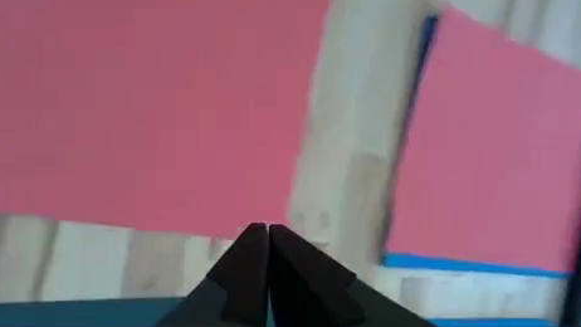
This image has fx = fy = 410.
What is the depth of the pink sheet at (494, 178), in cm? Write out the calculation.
Real size ≈ 23.5 cm
Endpoints: (473, 260), (529, 47)
Size in the image = √((529 - 473)² + (260 - 47)²) = 220 px
Depth = focal length × real size / size in the image = 410 × 23.5 / 220 = 43.8 cm
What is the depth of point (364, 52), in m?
0.349
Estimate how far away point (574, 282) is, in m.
0.508
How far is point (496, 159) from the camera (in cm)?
42.7
